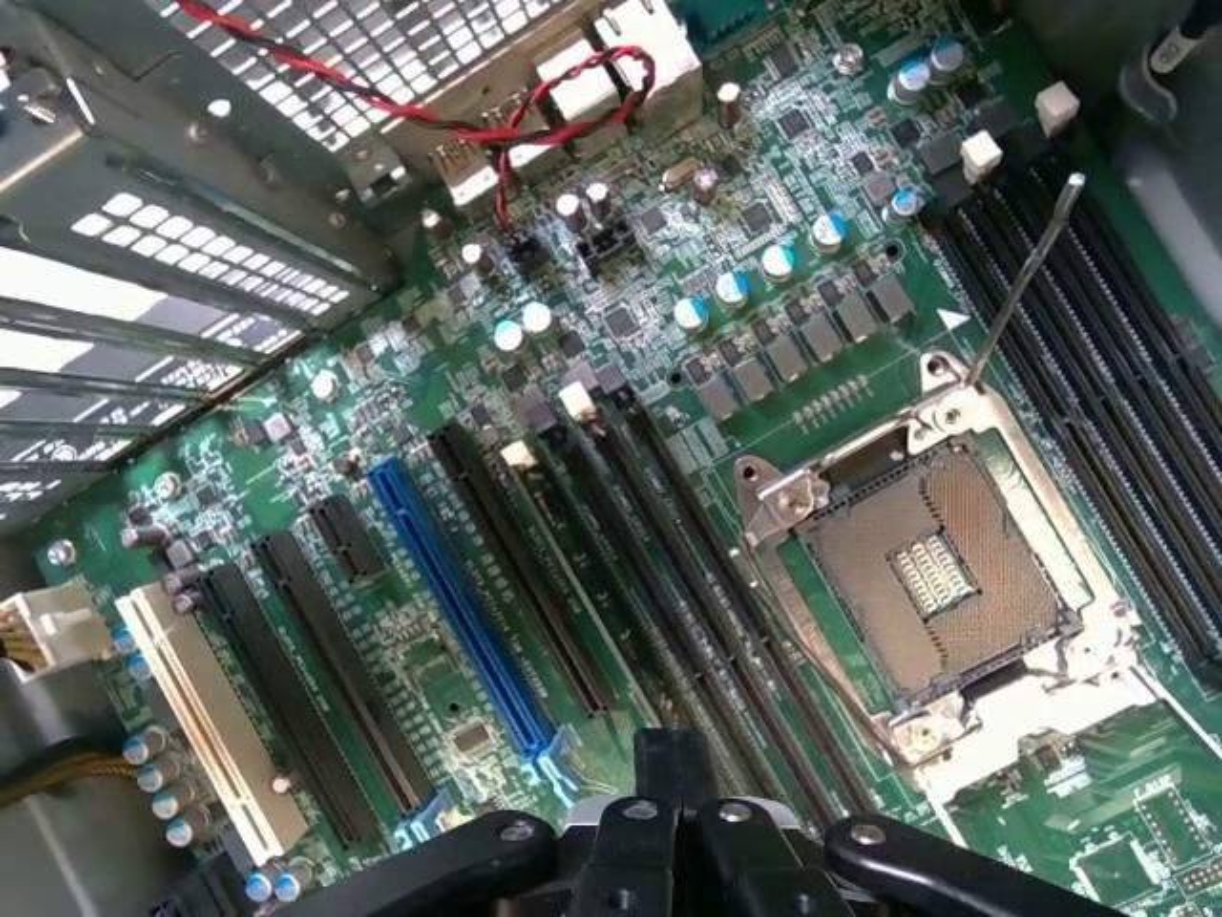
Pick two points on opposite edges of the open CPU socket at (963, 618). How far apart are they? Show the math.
Physical size ≈ 9.1 cm
Edges: (859, 436), (1035, 743)
Apparent size = √((1035 − 859)² + (743 − 436)²) = 354 px
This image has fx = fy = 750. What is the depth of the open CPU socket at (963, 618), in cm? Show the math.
Distance = focal length × physical size ÷ apparent size = 750 × 9.1 ÷ 354 = 19.3 cm
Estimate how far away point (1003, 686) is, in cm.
19.4
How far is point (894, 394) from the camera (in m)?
0.201
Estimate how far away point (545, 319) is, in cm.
20.3
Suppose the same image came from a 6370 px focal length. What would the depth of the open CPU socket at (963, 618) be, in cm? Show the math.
Distance = focal length × physical size ÷ apparent size = 6370 × 9.1 ÷ 354 = 163.7 cm
